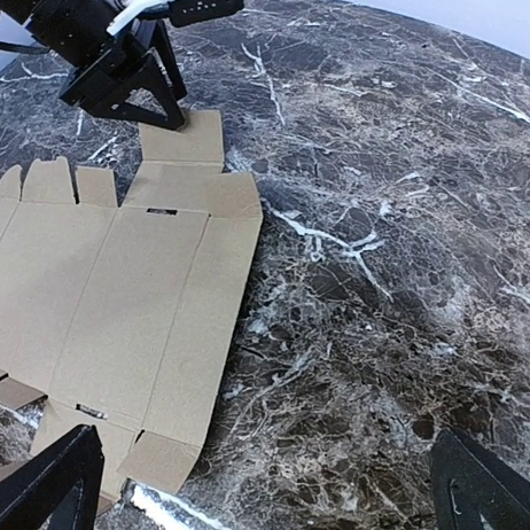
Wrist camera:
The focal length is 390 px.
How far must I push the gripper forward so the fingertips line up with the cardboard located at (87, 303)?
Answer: 19.0 cm
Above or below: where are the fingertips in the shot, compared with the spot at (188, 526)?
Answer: above
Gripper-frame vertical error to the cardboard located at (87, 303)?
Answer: 7.7 cm down
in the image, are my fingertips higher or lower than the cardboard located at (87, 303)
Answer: lower
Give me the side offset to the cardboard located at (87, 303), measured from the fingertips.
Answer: 14.8 cm left
